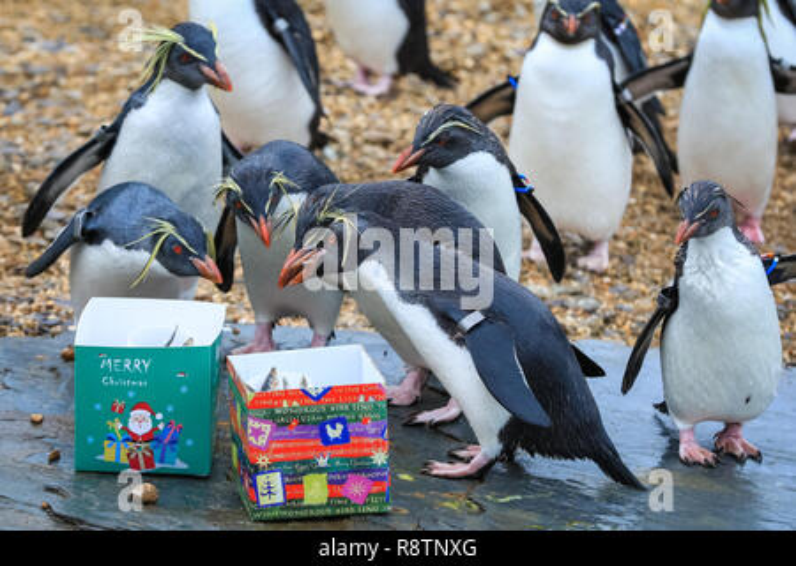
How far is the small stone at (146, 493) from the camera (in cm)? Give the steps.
Edge pixels: (133, 493), (158, 493)
Real size ~ 6.4 cm
Size in pixels = 158 - 133 = 25 px
Focal length ~ 2590 px
Depth = focal length * real size / size in pixels = 2590 * 6.4 / 25 = 663.0 cm
